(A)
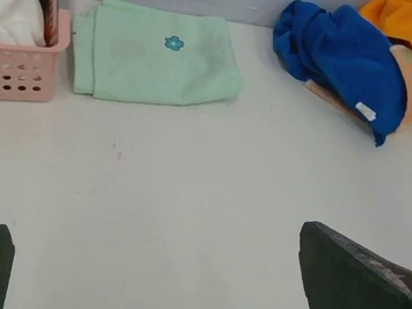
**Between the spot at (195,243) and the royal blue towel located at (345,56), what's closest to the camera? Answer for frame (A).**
spot at (195,243)

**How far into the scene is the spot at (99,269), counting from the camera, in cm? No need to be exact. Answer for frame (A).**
43

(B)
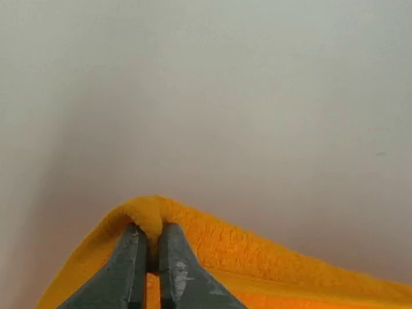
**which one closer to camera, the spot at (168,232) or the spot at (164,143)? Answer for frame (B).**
spot at (168,232)

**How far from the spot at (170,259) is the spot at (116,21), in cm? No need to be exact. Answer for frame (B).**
28

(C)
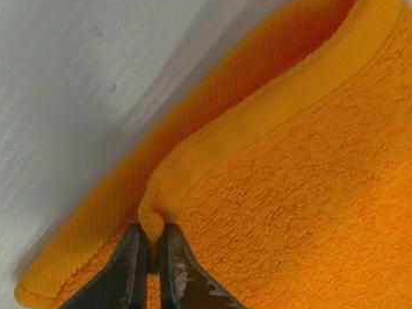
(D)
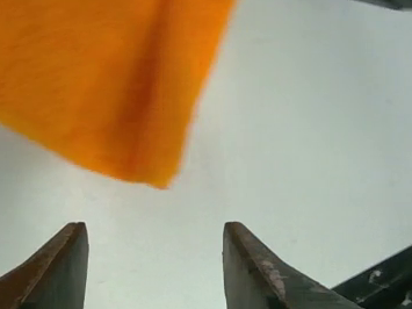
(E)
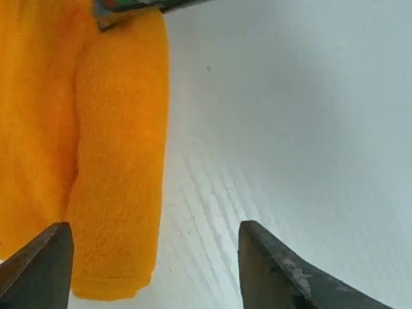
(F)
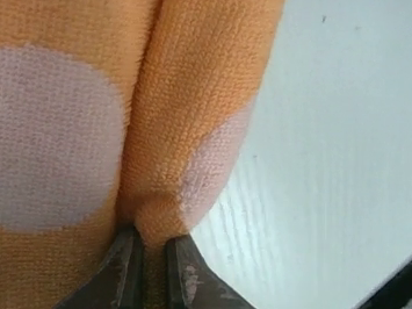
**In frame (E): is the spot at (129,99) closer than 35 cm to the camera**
yes

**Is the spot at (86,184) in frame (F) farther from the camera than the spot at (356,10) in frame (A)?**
no

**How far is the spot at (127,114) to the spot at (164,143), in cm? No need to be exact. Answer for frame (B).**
3

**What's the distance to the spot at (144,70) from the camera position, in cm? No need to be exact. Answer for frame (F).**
13

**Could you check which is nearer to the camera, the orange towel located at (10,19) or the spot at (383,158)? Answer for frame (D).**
orange towel located at (10,19)

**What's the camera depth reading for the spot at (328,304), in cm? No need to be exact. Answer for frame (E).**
9

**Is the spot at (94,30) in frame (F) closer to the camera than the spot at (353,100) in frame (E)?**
yes

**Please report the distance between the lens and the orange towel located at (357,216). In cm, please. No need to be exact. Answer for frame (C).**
17

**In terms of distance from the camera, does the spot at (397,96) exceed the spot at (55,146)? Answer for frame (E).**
yes

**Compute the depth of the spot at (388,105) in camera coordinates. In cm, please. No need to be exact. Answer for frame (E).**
26

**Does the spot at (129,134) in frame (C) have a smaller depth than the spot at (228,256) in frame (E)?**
yes

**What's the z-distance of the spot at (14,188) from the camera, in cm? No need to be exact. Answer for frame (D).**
21

